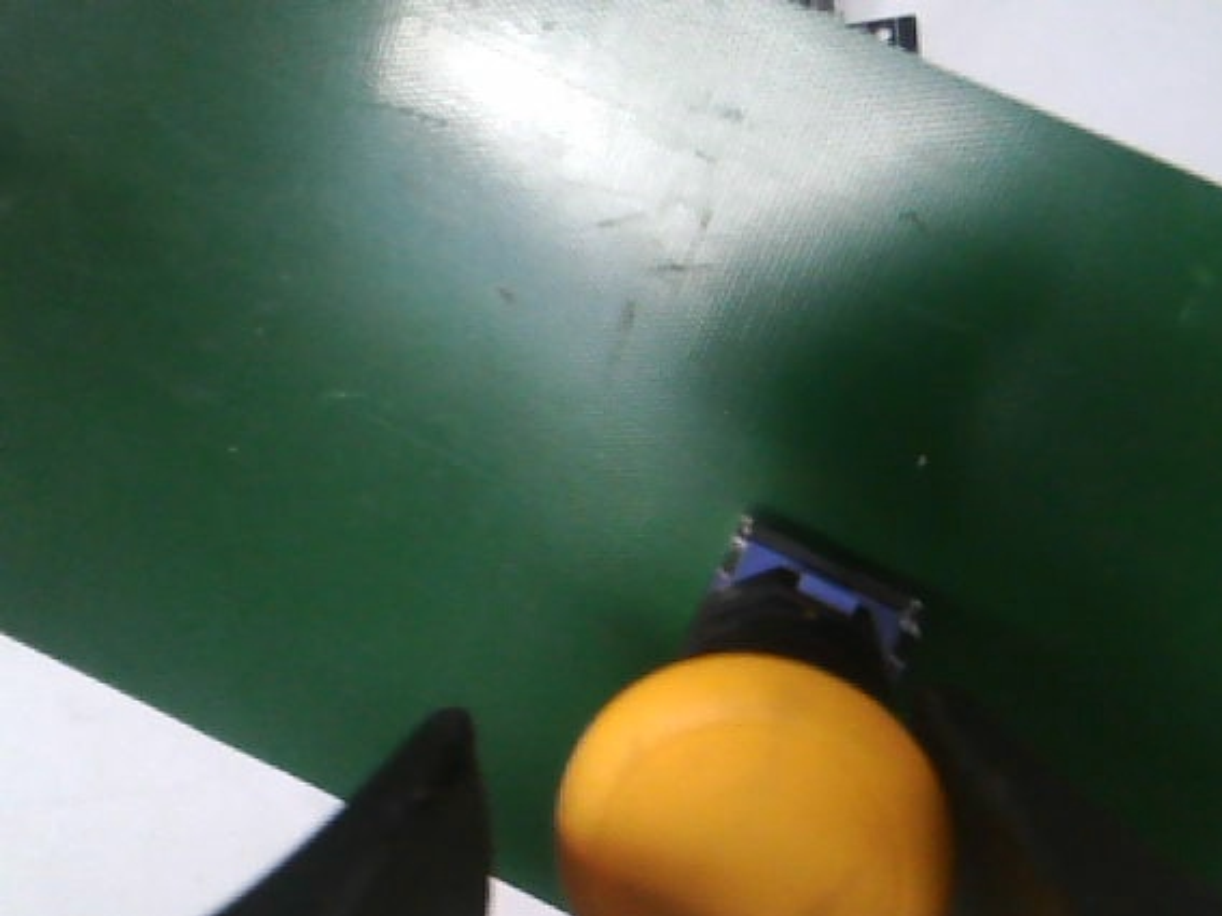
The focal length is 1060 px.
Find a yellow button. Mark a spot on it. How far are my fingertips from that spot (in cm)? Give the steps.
Where the fingertips would meet: at (710, 784), depth ~ 11.7 cm
Yellow button: at (755, 837), depth ~ 9.0 cm
Forward = object depth - fingertip depth = 9.0 - 11.7 = -2.7 cm
Right of the fingertips ~ 0.3 cm
Down from the fingertips ~ -0.3 cm
Total distance = sqrt(forward**2 + right**2 + down**2) = sqrt((-2.7)**2 + 0.3**2 + (-0.3)**2) = 2.7 cm
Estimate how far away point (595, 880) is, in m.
0.094
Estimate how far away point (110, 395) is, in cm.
18.1
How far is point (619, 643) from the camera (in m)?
0.175
